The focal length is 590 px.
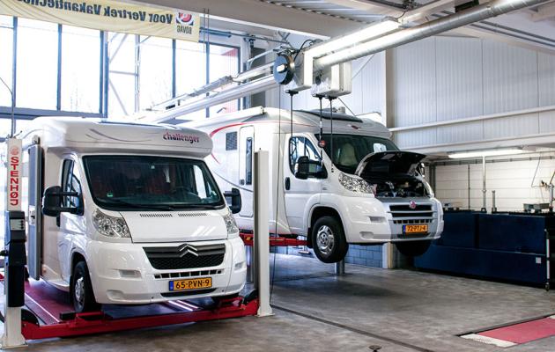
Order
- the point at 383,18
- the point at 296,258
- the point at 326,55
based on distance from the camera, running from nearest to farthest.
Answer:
1. the point at 383,18
2. the point at 326,55
3. the point at 296,258

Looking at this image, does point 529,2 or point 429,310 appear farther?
point 429,310

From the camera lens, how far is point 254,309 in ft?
24.7

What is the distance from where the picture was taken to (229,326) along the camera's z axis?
701 cm

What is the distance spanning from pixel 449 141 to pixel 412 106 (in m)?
1.29

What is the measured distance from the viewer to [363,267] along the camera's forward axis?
42.9 feet

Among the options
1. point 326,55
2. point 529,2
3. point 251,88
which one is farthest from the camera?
point 251,88

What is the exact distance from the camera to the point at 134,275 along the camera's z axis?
19.8ft

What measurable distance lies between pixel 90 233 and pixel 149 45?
12245 mm

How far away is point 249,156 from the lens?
980cm

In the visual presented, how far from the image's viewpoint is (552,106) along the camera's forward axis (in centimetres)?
991

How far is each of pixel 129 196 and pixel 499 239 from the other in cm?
679

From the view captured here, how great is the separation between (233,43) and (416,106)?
7904 mm

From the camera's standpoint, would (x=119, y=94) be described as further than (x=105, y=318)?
Yes

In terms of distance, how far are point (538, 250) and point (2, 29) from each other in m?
13.5

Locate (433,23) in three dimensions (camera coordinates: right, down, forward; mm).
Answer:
(1767, -1727, 6660)

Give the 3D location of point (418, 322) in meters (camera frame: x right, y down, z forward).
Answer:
(1.75, 1.82, 7.32)

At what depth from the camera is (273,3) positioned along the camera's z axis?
25.2 ft

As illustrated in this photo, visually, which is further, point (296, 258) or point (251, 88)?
point (296, 258)

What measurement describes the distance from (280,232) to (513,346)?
4.06m

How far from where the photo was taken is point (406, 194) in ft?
28.2

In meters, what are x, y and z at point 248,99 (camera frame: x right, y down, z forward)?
(-0.88, -2.36, 18.06)

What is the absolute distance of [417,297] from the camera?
9148mm
